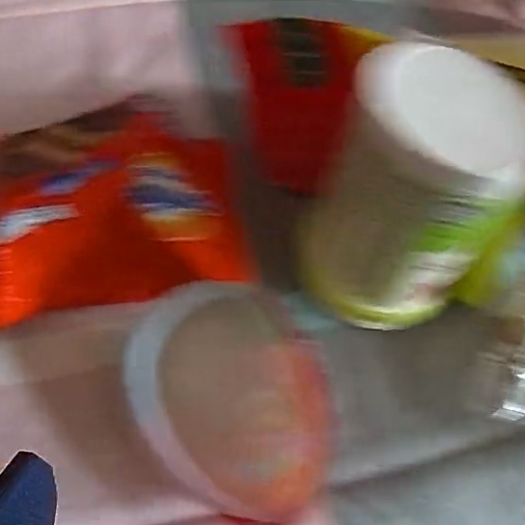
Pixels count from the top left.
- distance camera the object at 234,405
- 16.2 centimeters, roughly.
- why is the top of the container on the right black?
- it's not black, it's white
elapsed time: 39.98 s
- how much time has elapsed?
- 39.98 s
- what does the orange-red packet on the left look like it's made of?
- it looks like thin, shiny plastic film.
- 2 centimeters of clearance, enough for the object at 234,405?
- No
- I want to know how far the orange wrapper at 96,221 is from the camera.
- It's about 16.9 centimeters away.
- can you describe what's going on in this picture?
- it's a blurry view of some packaged goods lying on pink and grey fabric. there's a shiny orange-red packet on the left, a tub with a white top and green markings on the right, and a round container with a pale rim near the bottom. another red packet sits behind the tub, and a dark tip pokes in at the lower left corner.
